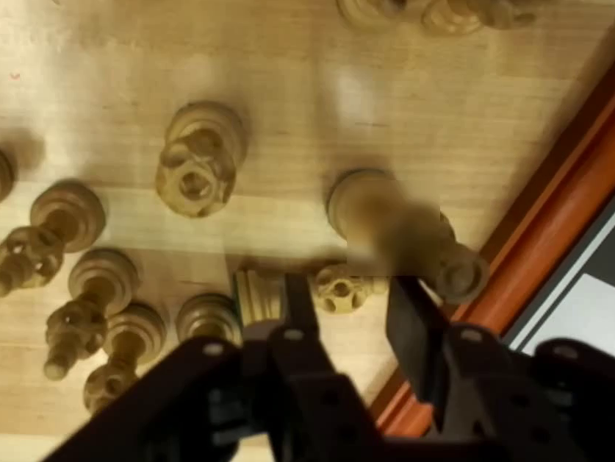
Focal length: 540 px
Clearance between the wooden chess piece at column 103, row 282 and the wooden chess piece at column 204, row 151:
50 mm
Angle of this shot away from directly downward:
21 degrees
